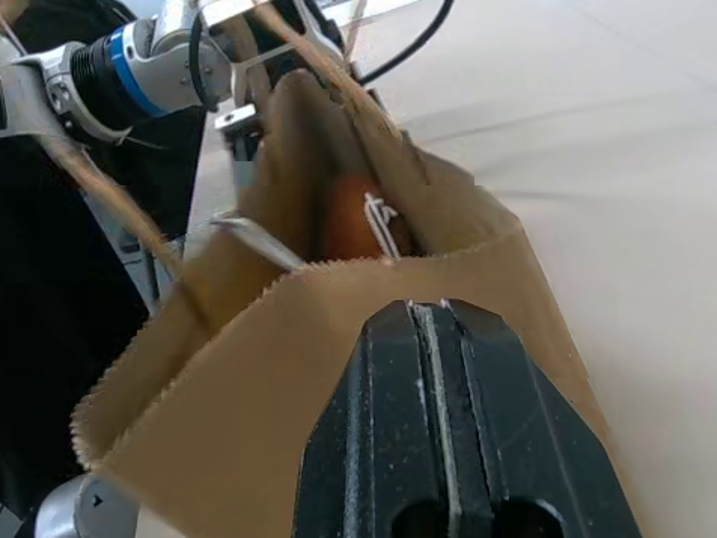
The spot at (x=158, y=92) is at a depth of 39.7 cm.
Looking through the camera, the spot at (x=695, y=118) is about 35.3 cm away.
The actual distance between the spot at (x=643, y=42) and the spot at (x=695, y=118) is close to 13.4 cm.
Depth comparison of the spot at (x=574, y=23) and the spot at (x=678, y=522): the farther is the spot at (x=574, y=23).
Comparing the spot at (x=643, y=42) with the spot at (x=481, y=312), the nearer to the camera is the spot at (x=481, y=312).
